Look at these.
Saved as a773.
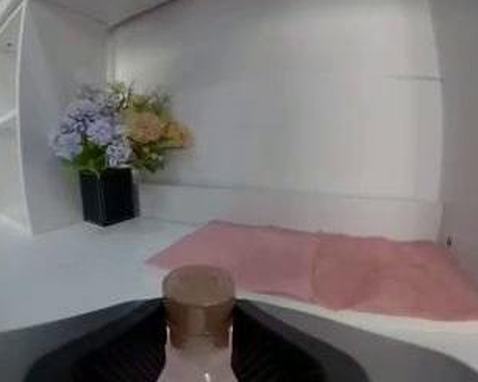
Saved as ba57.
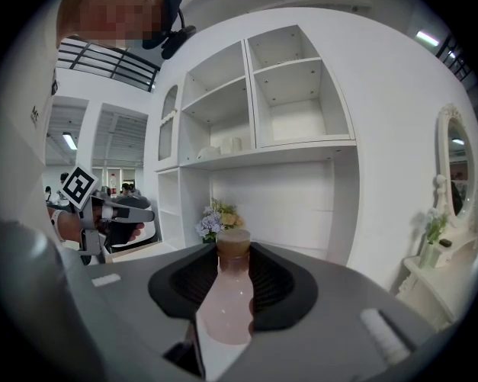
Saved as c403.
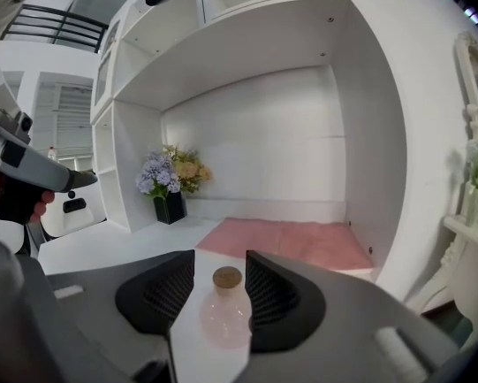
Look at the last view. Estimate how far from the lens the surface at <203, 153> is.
49.3 centimetres
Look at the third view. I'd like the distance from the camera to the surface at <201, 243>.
33.1 centimetres
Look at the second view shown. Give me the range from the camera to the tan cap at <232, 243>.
9.5 centimetres
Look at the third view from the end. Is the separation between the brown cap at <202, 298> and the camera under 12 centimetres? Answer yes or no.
yes
